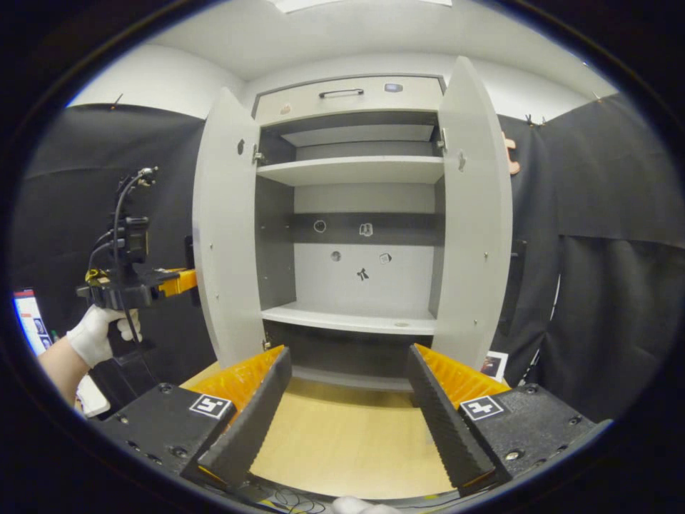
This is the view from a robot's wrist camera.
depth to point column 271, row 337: 25.2 inches
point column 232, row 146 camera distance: 15.5 inches
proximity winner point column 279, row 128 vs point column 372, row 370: point column 279, row 128
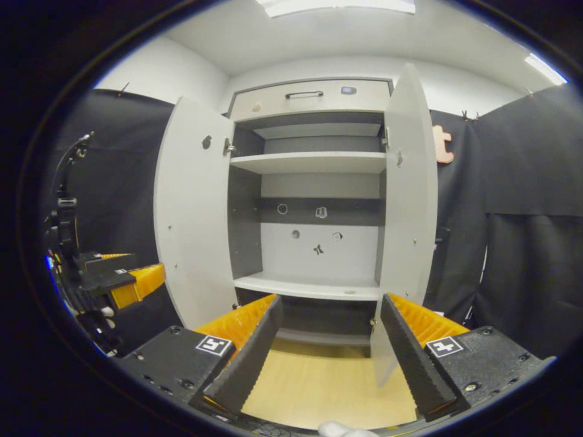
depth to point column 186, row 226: 16.1 inches
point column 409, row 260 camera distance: 10.2 inches
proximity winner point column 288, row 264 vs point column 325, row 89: point column 325, row 89
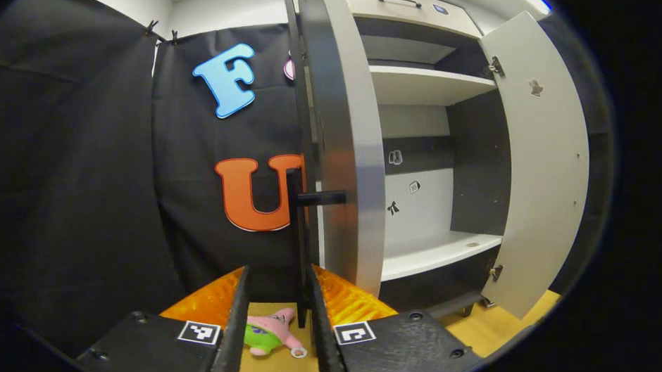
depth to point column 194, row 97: 24.7 inches
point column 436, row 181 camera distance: 26.5 inches
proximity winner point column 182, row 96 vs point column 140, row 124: point column 140, row 124
